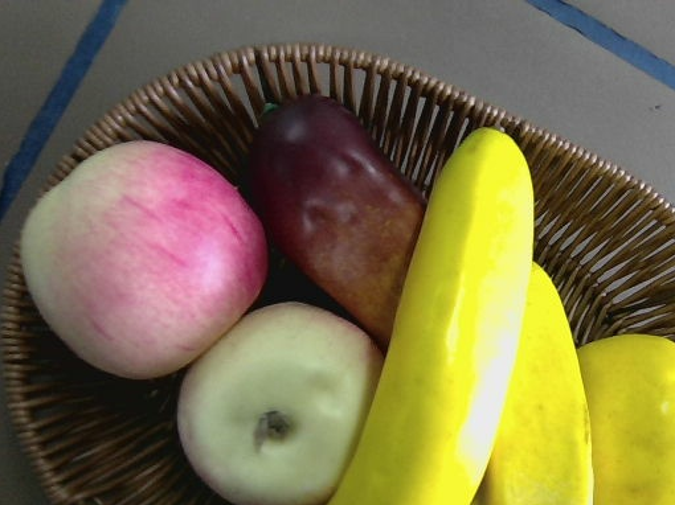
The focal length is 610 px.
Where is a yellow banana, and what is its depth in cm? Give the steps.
Pixel: (409, 483)
Edge pixels: (386, 359), (502, 406)
Span in pixels = sqrt((502 - 386)^2 + (406 - 359)^2) = 125 px
Physical span ≈ 4.0 cm
Distance = focal length * physical span / span in pixels = 610 * 4.0 / 125 = 19.5 cm
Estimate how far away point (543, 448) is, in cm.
20.0
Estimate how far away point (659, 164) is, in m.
0.299
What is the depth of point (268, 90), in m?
0.246
